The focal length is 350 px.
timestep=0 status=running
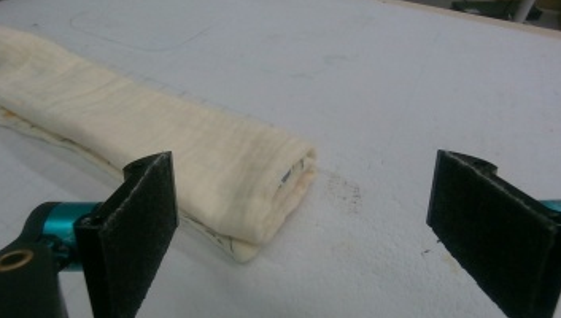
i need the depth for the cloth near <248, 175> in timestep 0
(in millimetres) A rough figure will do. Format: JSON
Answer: {"answer_mm": 174}
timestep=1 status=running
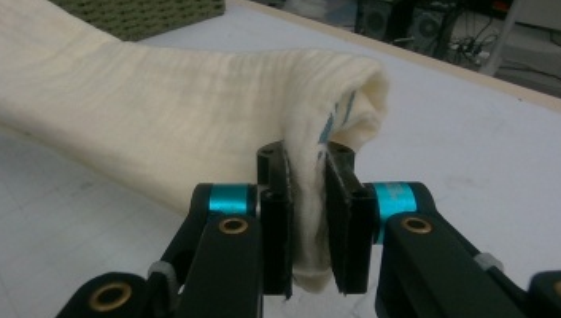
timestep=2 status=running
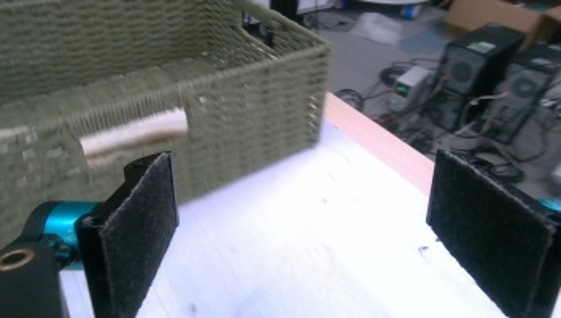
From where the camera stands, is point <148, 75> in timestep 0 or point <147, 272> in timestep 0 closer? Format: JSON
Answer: {"answer": "point <147, 272> in timestep 0"}
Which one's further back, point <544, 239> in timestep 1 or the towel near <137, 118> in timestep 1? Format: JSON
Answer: {"answer": "point <544, 239> in timestep 1"}
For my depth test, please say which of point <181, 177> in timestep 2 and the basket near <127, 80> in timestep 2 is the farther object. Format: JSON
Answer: {"answer": "basket near <127, 80> in timestep 2"}
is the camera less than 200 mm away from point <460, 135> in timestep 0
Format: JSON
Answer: {"answer": false}
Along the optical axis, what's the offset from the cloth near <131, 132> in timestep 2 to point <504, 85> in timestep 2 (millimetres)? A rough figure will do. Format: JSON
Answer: {"answer_mm": 1158}
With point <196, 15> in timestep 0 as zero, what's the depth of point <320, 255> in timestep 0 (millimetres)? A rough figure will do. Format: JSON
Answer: {"answer_mm": -200}
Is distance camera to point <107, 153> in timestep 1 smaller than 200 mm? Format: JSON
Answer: {"answer": true}
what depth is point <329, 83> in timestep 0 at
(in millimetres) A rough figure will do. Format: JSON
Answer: {"answer_mm": 278}
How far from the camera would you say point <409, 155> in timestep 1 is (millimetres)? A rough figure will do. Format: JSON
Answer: {"answer_mm": 270}
